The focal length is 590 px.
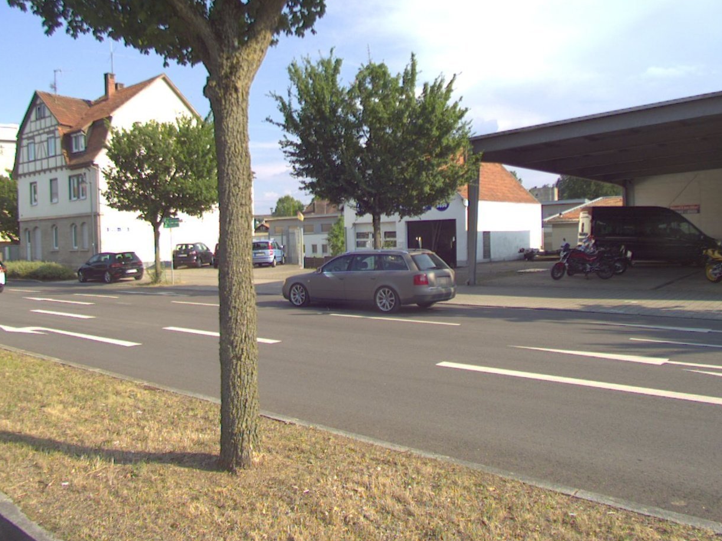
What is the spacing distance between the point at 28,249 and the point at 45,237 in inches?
132

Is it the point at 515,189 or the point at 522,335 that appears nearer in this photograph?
the point at 522,335

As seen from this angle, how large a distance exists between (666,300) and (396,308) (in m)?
6.69

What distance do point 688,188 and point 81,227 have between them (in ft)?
116

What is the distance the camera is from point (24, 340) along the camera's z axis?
9.78 meters

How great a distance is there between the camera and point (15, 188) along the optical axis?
4616 cm

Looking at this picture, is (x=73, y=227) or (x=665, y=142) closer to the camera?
(x=665, y=142)

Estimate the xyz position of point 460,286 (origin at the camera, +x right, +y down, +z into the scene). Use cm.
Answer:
(206, 33, 1259)

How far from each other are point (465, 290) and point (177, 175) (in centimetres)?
1608

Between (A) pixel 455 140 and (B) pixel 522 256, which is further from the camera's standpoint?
(B) pixel 522 256

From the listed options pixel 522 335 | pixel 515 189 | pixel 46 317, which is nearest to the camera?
pixel 522 335

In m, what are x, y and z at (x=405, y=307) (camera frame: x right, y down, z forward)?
(0.94, 0.78, 12.90)

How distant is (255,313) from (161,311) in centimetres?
286

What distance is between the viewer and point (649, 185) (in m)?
35.2

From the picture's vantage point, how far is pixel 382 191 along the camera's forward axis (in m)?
17.5

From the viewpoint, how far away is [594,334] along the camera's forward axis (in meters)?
10.1

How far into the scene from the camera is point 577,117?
17.5 meters

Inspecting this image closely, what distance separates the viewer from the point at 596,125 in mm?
17492

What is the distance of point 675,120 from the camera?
53.6 feet

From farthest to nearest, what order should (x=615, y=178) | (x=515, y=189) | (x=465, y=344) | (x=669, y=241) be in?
(x=515, y=189) > (x=615, y=178) > (x=669, y=241) > (x=465, y=344)

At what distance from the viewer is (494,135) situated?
1906 cm

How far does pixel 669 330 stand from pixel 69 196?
115 feet

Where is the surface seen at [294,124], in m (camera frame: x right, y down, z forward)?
(-2.12, -4.49, 18.26)
